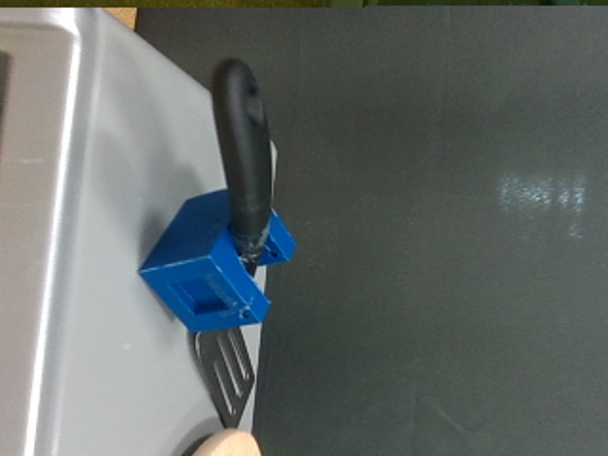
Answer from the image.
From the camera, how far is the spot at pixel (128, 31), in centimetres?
23.6

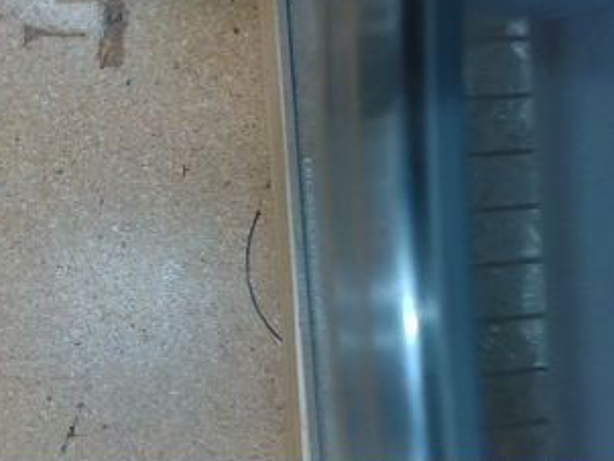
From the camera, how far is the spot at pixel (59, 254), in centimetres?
30.9

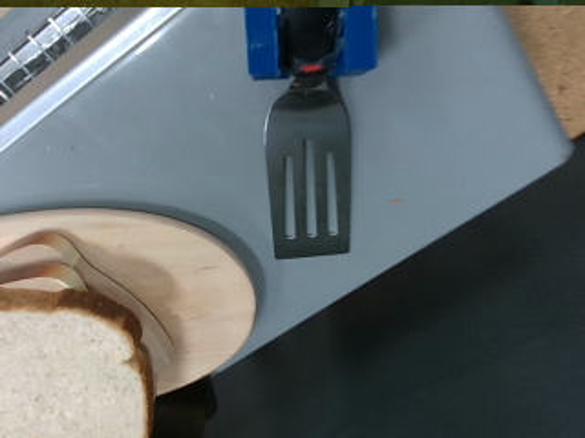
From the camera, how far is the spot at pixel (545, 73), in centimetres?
52.4

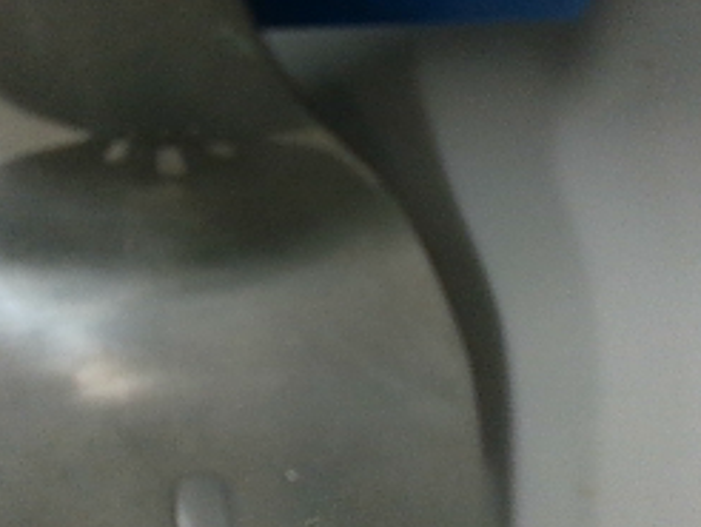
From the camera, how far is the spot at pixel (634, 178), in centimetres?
7.0

